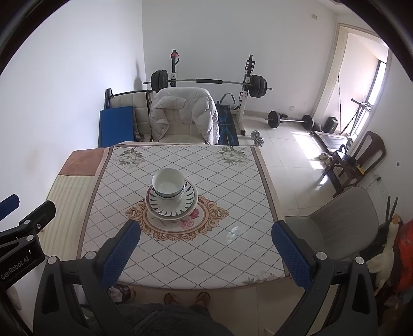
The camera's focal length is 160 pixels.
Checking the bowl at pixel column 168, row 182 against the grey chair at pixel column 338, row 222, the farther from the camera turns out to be the grey chair.
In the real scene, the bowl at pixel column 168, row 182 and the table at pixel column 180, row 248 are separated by 24.5 centimetres, point to point.
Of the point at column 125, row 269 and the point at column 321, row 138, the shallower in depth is the point at column 125, row 269.
